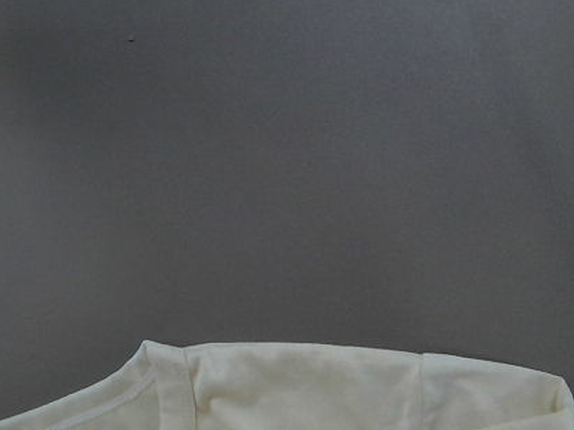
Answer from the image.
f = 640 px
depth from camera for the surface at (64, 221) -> 33.6 cm.
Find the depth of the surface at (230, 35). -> 32.5 cm.
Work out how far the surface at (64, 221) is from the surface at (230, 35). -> Roughly 13.0 cm in a straight line.
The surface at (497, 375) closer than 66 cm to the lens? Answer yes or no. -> yes
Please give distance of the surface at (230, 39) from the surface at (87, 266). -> Looks like 13.7 cm.
